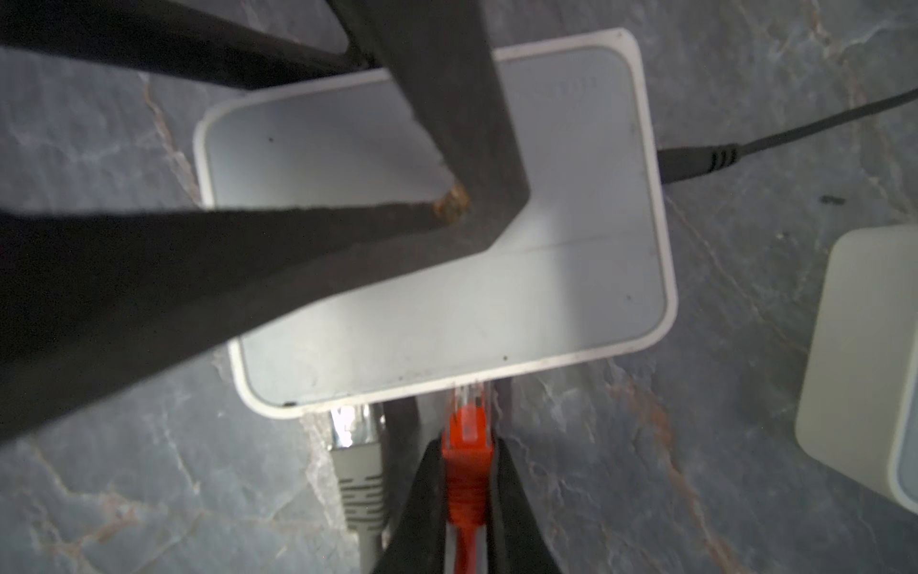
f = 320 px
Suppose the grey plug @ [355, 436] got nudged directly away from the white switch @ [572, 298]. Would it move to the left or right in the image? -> left
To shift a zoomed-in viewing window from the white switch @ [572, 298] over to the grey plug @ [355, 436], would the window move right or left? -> left
